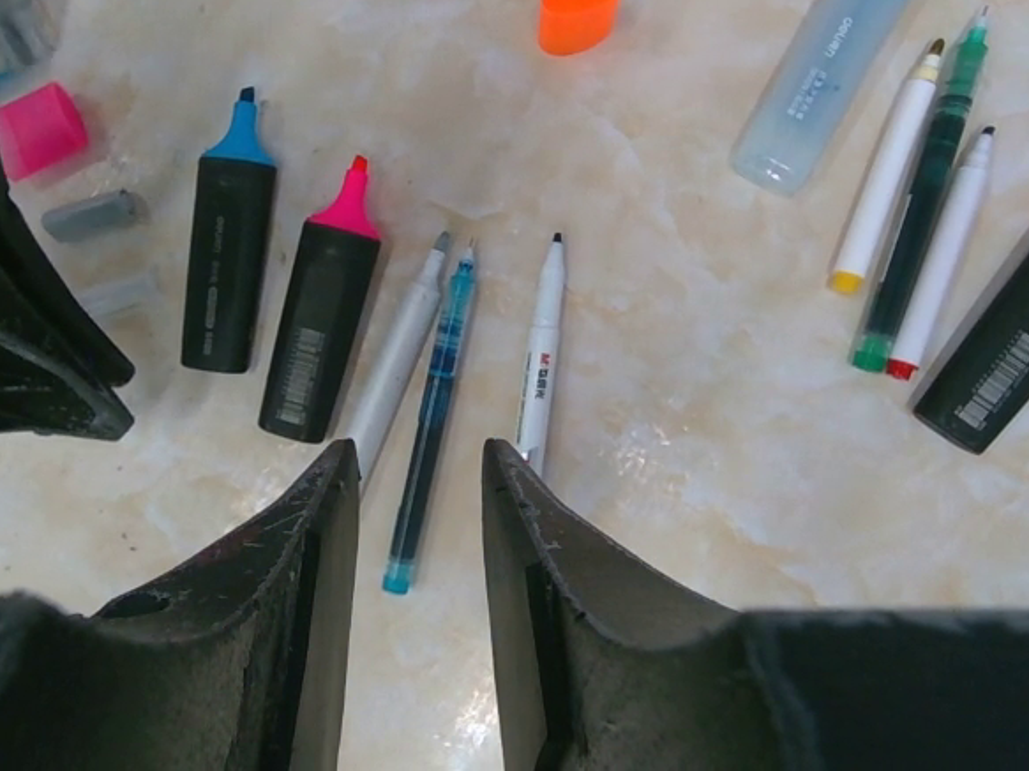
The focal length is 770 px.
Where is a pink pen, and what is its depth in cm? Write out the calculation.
Pixel: (323, 295)
Edges: (293, 439), (361, 156)
Size in the image = sqrt((361 - 293)**2 + (439 - 156)**2) = 291 px
Actual size ~ 9.9 cm
Distance from the camera = focal length * actual size / size in the image = 770 * 9.9 / 291 = 26.2 cm
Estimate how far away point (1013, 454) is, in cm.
24.7
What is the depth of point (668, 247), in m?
0.26
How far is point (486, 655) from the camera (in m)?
0.26
